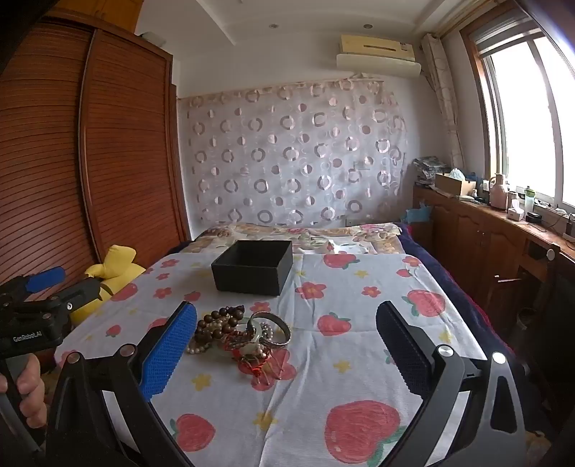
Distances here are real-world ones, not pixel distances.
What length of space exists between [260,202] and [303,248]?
1145 mm

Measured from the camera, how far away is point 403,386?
0.180 m

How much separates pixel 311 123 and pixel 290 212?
0.930 meters

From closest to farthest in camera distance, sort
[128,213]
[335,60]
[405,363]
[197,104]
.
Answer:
[405,363]
[128,213]
[335,60]
[197,104]

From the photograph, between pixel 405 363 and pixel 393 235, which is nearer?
pixel 405 363

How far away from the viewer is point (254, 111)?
6.257 feet

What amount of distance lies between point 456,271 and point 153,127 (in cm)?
226.5

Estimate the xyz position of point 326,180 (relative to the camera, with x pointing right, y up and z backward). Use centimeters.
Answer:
(39.3, 59.9, -209.2)

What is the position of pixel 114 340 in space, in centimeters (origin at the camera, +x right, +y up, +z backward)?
(-28.3, -16.2, -25.4)

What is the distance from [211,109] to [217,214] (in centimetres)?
116.3

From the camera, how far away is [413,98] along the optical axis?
1.660 metres

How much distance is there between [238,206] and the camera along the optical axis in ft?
7.446

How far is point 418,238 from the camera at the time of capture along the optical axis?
1.672m

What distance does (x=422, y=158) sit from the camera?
6.091ft

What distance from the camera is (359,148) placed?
1.931 m

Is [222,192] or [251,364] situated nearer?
[251,364]

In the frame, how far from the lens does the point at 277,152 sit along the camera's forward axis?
2040mm

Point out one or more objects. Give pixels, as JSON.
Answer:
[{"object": "wooden cabinet", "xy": [485, 234]}, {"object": "silver bangle", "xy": [277, 329]}]
